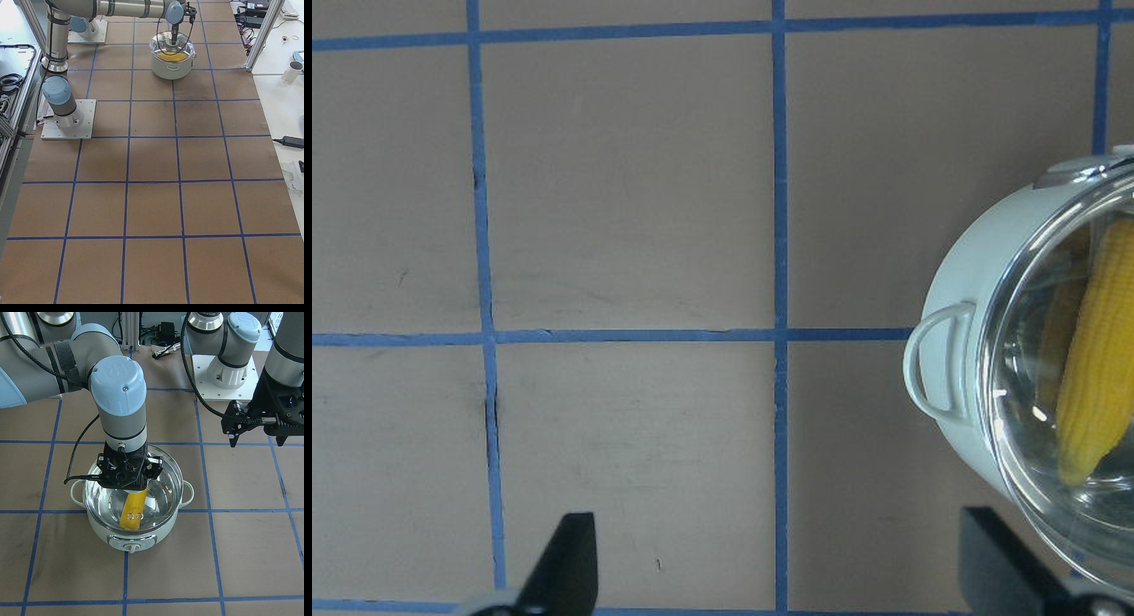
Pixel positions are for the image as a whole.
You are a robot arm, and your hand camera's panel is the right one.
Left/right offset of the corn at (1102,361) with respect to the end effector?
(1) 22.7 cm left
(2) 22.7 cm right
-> 2
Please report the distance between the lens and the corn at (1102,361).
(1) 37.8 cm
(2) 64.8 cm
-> 1
